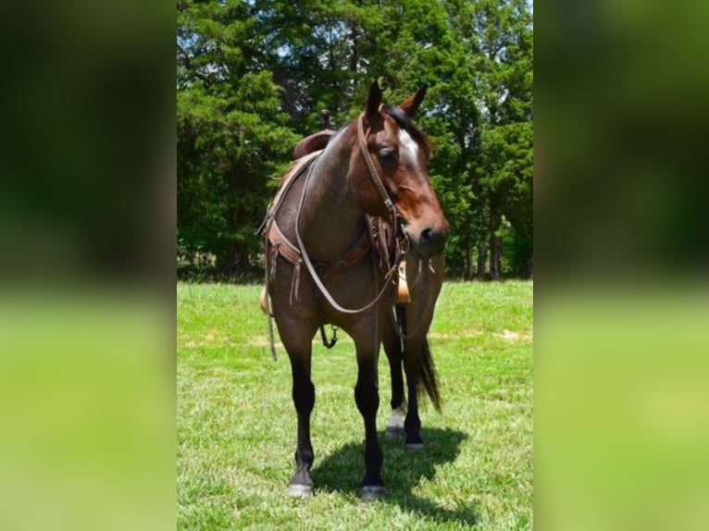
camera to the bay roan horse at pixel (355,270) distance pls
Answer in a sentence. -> In this image, the depth of the bay roan horse at pixel (355,270) is roughly 3.99 meters.
